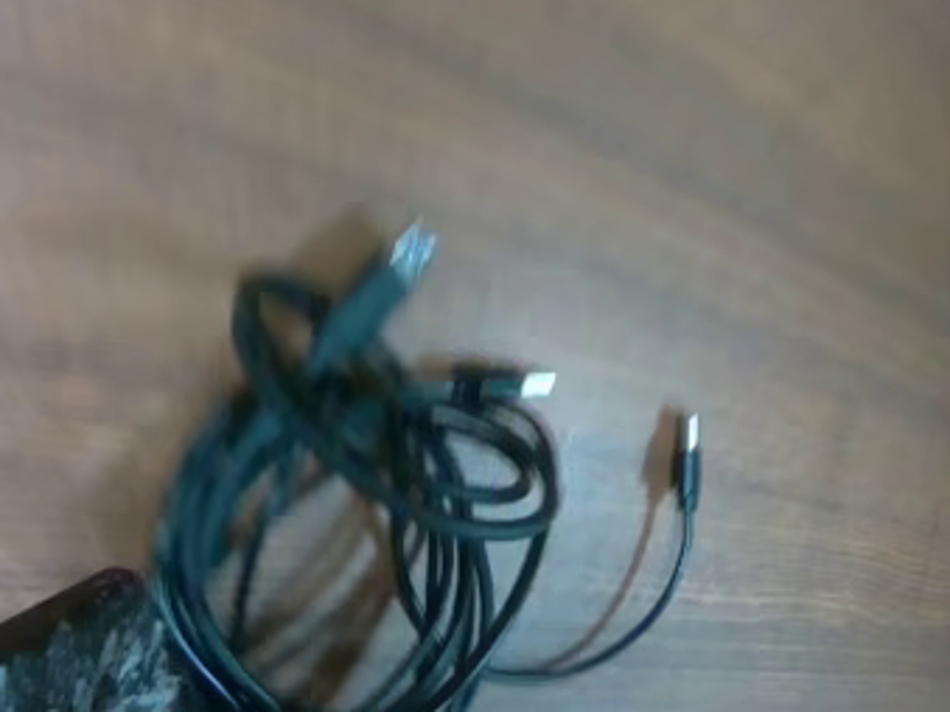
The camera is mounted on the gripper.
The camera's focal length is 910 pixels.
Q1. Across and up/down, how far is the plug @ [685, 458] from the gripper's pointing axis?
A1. 1.5 inches to the right and 4.9 inches down

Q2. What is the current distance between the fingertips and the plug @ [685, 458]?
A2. approx 9.5 inches

